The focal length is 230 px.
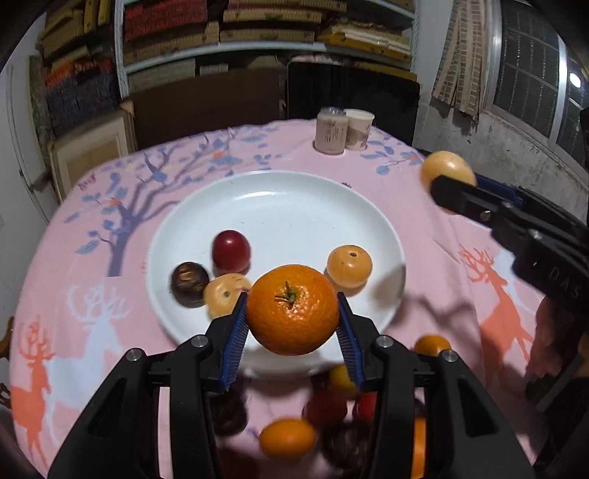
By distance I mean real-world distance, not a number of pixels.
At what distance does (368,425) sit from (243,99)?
52.82 inches

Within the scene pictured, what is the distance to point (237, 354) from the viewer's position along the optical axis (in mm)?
79

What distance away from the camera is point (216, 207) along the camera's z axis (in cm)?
27.4

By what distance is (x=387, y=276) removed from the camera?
204 mm

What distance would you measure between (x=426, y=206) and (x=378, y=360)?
1.081 feet

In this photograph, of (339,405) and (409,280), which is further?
(409,280)

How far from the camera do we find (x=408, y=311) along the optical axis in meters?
0.199

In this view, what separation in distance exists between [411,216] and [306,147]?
0.888 feet

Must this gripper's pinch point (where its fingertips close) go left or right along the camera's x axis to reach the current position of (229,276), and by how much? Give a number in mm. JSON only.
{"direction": "left", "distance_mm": 49}

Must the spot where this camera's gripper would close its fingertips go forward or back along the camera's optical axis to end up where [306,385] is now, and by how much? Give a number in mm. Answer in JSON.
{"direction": "forward", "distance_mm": 23}

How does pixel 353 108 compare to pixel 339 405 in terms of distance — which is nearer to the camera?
pixel 339 405

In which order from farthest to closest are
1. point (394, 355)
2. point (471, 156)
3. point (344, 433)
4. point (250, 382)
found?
point (471, 156) > point (250, 382) > point (344, 433) > point (394, 355)

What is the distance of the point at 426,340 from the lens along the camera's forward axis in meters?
0.150

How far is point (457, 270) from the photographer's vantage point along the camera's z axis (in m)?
0.220

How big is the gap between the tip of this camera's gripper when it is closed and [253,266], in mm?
105

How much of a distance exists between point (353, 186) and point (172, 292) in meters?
0.308

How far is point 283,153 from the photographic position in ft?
1.415

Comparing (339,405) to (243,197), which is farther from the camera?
(243,197)

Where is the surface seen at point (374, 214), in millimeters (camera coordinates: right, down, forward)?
(99, -34, 253)

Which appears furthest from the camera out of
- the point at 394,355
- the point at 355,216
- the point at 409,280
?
the point at 355,216

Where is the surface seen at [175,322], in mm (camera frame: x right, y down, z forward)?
(-91, 63, 154)

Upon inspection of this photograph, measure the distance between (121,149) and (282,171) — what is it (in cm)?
114.4

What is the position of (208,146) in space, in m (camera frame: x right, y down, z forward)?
(-0.183, -0.212, 0.447)

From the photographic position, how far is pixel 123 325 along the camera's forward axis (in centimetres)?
17.1

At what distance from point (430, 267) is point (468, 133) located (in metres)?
1.480

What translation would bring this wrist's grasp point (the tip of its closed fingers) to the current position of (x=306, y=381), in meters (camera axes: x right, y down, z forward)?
(0.013, 0.075, 0.025)

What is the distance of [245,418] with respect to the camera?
123 millimetres
